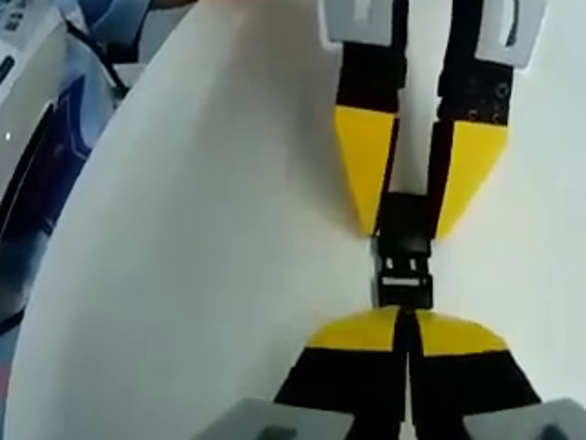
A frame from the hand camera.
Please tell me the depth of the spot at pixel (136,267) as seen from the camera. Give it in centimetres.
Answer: Approx. 16.2 cm.
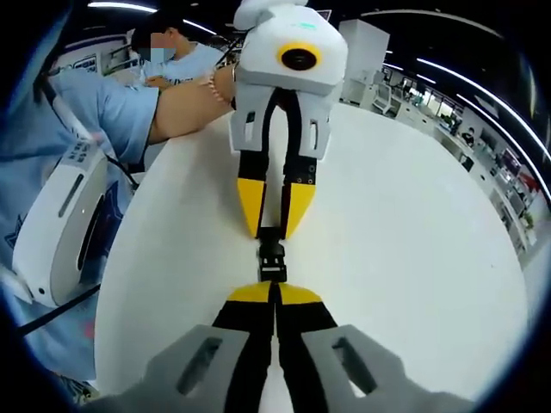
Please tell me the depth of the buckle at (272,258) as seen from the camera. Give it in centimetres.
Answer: Approx. 14.7 cm.
